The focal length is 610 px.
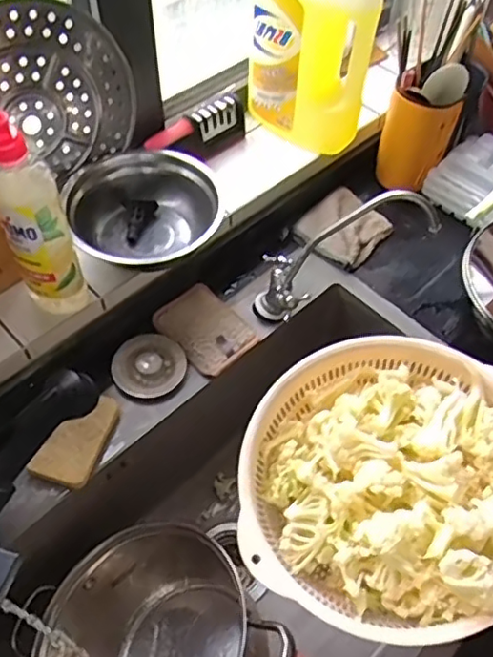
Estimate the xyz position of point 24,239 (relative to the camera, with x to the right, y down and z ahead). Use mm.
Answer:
(-212, -84, 585)

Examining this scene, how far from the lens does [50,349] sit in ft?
2.211

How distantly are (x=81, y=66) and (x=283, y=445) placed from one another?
0.458m

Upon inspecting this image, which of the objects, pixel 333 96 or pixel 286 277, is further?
pixel 333 96

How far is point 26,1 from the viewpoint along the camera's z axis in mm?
592

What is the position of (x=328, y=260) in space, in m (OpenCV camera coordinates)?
(0.113, -0.093, 0.837)

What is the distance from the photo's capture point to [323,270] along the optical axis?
0.836 m

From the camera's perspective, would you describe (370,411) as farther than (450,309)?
No

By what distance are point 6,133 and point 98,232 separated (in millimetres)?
222

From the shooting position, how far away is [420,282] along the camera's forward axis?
848 millimetres

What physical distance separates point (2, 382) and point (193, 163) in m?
0.338

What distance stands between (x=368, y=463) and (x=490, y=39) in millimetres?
710

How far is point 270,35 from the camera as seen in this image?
770 millimetres

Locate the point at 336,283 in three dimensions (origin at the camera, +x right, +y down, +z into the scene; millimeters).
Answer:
(122, -61, 829)

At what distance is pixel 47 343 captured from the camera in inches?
26.45

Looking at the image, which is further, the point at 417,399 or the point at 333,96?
the point at 333,96

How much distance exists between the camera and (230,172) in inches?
34.54

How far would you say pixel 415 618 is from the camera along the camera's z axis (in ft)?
1.621

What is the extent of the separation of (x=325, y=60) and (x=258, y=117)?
13.9cm

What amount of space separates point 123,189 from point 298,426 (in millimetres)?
383

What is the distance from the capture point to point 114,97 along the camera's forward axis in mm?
716

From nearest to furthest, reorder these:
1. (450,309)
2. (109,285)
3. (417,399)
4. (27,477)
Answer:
(417,399) → (27,477) → (109,285) → (450,309)

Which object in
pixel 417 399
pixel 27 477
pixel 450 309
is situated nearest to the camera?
pixel 417 399
